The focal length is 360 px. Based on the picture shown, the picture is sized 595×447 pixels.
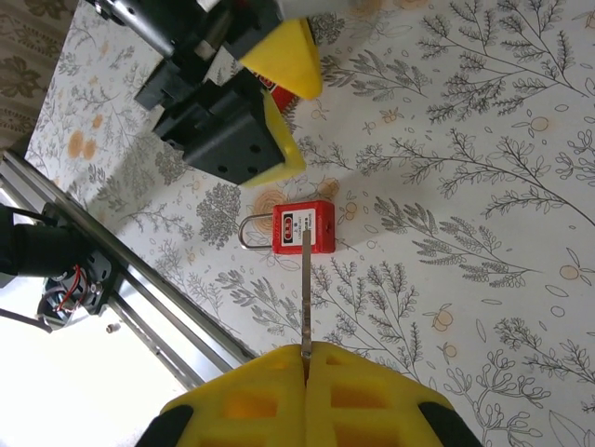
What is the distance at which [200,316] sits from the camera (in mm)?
342

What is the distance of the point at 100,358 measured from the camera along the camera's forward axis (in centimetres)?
41.3

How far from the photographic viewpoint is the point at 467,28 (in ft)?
0.81

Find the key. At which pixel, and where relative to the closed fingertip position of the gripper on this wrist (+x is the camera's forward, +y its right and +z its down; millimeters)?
(306, 288), offset (3, 0, -18)

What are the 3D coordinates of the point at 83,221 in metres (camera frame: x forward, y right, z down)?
(0.464, -0.279, -0.003)

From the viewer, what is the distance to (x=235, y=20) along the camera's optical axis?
0.620 ft

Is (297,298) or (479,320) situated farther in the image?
(297,298)

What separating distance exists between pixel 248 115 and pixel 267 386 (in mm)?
131

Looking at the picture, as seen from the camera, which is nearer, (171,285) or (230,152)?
(230,152)

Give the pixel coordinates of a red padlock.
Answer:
[301, 227]

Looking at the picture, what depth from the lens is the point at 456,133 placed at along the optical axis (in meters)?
0.24

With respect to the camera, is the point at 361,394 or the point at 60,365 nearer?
the point at 361,394

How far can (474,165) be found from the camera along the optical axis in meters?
0.23

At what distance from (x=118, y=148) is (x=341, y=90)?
0.30 m

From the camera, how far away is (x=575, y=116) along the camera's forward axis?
21.0 cm

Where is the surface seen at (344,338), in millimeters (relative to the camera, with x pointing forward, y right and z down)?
(266, 32, 84)

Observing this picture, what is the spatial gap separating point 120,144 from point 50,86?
24.4cm

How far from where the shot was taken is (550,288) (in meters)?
0.20

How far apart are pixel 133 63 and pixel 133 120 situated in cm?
7.9
